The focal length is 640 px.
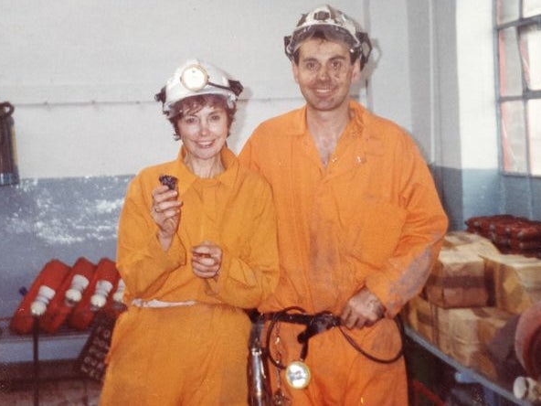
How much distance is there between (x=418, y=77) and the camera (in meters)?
5.20

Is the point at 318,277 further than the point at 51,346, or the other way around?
the point at 51,346

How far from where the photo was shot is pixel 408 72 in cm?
541

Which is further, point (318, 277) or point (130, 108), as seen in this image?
point (130, 108)

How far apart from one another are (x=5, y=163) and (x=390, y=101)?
312 centimetres

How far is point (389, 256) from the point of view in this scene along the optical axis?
2610 mm

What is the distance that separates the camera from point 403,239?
102 inches

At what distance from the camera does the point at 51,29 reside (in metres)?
5.18

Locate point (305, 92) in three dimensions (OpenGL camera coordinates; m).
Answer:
(0.14, 0.44, -2.58)

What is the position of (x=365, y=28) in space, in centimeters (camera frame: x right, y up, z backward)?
(81, 148, -545)

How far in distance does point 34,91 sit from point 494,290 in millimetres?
3815

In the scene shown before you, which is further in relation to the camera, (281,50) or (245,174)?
(281,50)

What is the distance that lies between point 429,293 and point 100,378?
7.35 feet

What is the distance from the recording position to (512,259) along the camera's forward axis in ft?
10.7

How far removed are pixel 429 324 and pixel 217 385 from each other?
1.70 meters

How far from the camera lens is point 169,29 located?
17.3 ft

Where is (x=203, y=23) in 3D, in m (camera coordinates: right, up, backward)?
(-0.56, 1.49, -5.32)

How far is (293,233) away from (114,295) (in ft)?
6.99

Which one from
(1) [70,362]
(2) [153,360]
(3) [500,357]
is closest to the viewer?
(2) [153,360]

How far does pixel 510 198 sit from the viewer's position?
14.3ft

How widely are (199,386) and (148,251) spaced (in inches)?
20.7

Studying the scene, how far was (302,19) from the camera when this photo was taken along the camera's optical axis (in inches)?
102

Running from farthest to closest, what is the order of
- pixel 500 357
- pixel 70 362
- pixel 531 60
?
1. pixel 70 362
2. pixel 531 60
3. pixel 500 357
